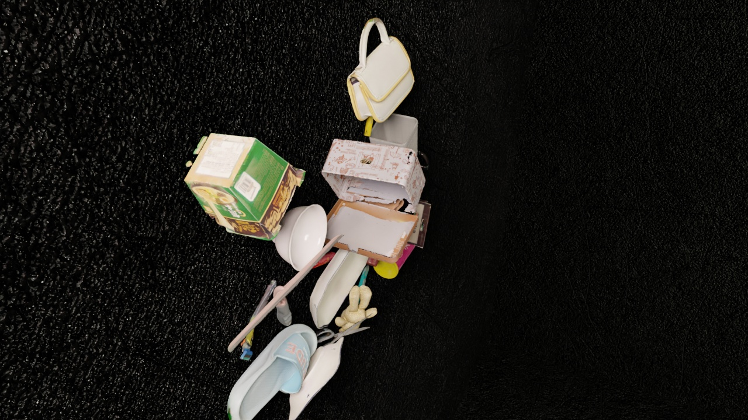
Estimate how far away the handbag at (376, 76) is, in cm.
107.7
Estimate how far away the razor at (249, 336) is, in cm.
92.1
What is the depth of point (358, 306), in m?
1.196
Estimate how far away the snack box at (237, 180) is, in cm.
72.4
